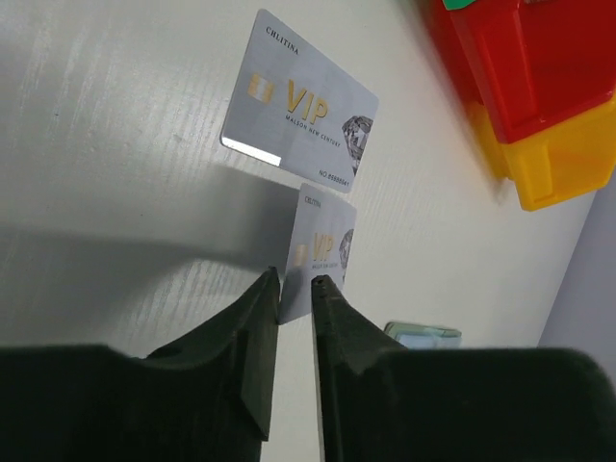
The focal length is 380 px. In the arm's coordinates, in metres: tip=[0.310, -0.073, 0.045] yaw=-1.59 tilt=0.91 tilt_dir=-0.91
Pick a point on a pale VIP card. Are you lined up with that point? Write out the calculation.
Pale VIP card: at (321, 238)
Going straight down, the gripper lands at: (247, 260)
Offset right in the picture ≈ 0.028 m
Offset up in the picture ≈ 0.009 m
Picture right, in the arm's axes = (cos(yaw), sin(yaw)) = (cos(-1.59), sin(-1.59)) = (-0.019, -1.000)
Picture up, in the arm's axes = (-sin(yaw), cos(yaw)) = (1.000, -0.019)
Move = offset right * picture right + offset up * picture up = 0.028 * (-0.019, -1.000) + 0.009 * (1.000, -0.019) = (0.008, -0.028) m
Target = tip + move = (0.310, -0.073) + (0.008, -0.028) = (0.318, -0.101) m
Distance to move = sqrt(0.008^2 + (-0.028)^2) = 0.029 m
Lined up (within 0.02 m)? 0.029 >= 0.02, so no
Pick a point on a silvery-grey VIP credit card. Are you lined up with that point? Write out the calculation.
Silvery-grey VIP credit card: at (300, 115)
Going straight down, the gripper lands at: (247, 260)
Offset right in the picture ≈ 0.031 m
Offset up in the picture ≈ 0.062 m
Picture right, in the arm's axes = (cos(yaw), sin(yaw)) = (cos(-1.59), sin(-1.59)) = (-0.019, -1.000)
Picture up, in the arm's axes = (-sin(yaw), cos(yaw)) = (1.000, -0.019)
Move = offset right * picture right + offset up * picture up = 0.031 * (-0.019, -1.000) + 0.062 * (1.000, -0.019) = (0.061, -0.032) m
Target = tip + move = (0.310, -0.073) + (0.061, -0.032) = (0.371, -0.105) m
Distance to move = sqrt(0.061^2 + (-0.032)^2) = 0.069 m
Lined up (within 0.02 m)? 0.069 >= 0.02, so no
